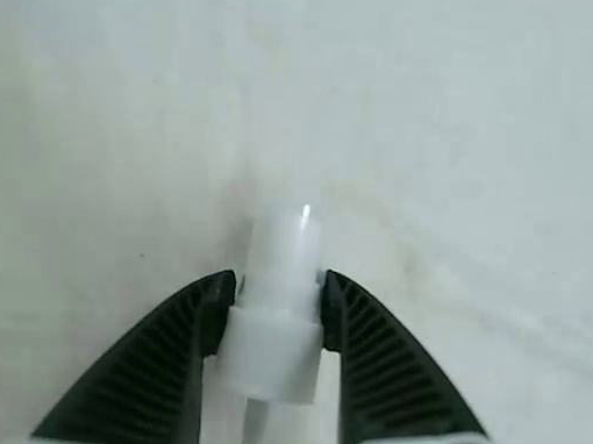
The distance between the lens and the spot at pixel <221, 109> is 140 mm.
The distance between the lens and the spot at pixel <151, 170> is 140 mm.
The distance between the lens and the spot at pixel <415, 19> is 145 mm.
